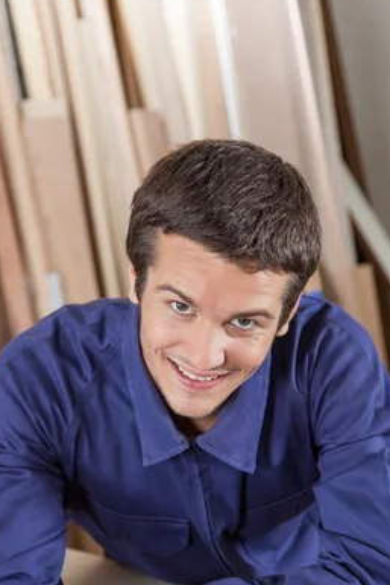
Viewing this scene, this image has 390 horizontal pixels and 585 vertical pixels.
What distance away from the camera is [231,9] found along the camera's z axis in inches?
135

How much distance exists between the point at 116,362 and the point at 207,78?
1.82 meters

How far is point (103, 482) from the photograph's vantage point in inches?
75.2

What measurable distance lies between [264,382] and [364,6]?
2.44m

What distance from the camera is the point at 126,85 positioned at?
143 inches

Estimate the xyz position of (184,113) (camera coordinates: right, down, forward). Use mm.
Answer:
(-32, -537, 3603)

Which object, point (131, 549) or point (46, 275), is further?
point (46, 275)

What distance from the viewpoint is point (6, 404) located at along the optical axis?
1.81 metres

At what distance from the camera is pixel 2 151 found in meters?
3.43

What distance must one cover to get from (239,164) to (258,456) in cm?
49

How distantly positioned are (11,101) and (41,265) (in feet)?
1.55

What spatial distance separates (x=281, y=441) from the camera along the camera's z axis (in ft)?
6.12

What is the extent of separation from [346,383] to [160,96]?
1965 mm

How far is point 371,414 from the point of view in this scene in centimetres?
176

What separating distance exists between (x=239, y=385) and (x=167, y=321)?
0.18 meters

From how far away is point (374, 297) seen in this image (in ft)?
12.4

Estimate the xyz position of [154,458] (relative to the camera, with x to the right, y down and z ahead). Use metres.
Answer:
(-0.06, 0.26, 1.84)

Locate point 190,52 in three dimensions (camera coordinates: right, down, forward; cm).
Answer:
(-1, -71, 356)

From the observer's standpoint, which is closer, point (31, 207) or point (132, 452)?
point (132, 452)

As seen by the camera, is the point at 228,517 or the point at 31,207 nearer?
the point at 228,517

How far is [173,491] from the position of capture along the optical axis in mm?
1897
